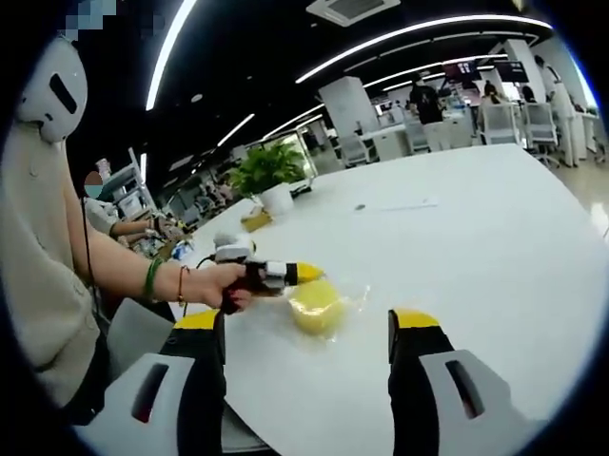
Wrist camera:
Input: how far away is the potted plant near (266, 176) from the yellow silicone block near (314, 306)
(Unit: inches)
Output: Looks like 27.2 in.
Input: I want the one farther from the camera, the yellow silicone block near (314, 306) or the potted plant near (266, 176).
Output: The potted plant.
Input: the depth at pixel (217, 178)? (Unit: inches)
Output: Close to 209.2 in.
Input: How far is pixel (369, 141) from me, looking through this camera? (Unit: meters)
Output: 3.170 m from the camera.
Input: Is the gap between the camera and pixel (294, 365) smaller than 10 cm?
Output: No.
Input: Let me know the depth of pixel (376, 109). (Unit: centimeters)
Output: Somewhere near 502.5 cm.
